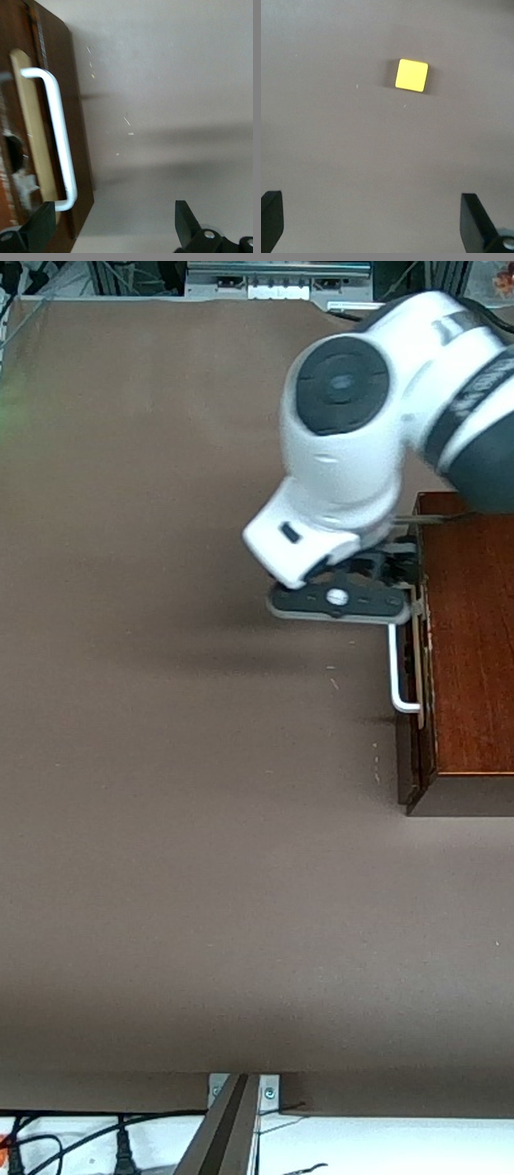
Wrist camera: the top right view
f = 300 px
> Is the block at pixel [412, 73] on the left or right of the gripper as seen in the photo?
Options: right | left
right
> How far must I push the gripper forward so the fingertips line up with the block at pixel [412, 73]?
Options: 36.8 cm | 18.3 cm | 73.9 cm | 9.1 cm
36.8 cm
